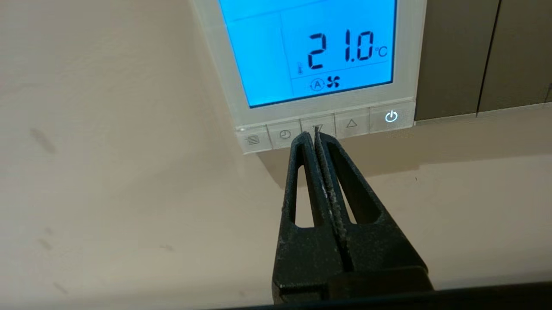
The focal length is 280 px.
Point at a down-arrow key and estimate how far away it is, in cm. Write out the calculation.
Location: (321, 124)
Opposite edges: (301, 128), (334, 125)
Apparent span = √((334 − 301)² + (128 − 125)²) = 33 px
Real span ≈ 1.6 cm
Distance from the camera = focal length × real span ÷ apparent span = 280 × 1.6 ÷ 33 = 13.6 cm
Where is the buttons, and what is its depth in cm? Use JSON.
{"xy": [352, 124], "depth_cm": 13.3}
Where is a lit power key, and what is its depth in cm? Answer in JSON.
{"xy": [391, 116], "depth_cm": 13.1}
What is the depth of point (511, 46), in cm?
11.7
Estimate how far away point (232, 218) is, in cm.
23.3
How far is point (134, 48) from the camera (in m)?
0.16
